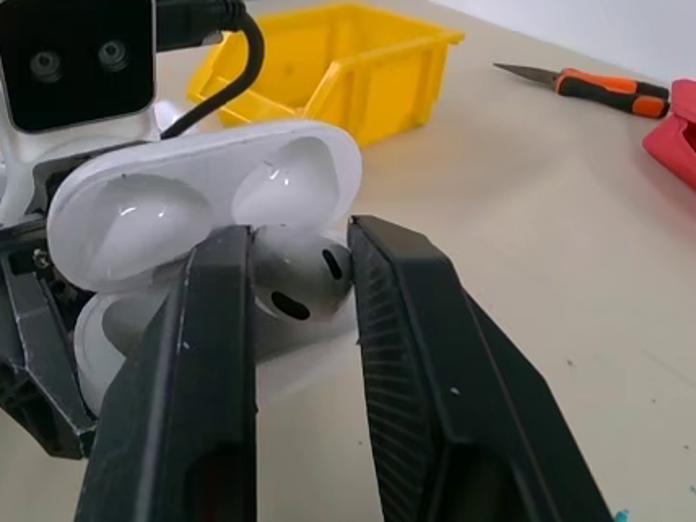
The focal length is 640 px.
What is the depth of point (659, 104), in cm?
54.4
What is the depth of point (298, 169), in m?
0.112
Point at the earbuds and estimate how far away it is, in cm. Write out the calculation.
Location: (301, 287)
Edge pixels: (298, 319), (305, 233)
Size in pixels = √((305 - 298)² + (319 - 233)²) = 86 px
Physical size ≈ 1.3 cm
Distance from the camera = focal length · physical size / size in pixels = 640 · 1.3 / 86 = 9.7 cm
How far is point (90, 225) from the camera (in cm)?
10.3
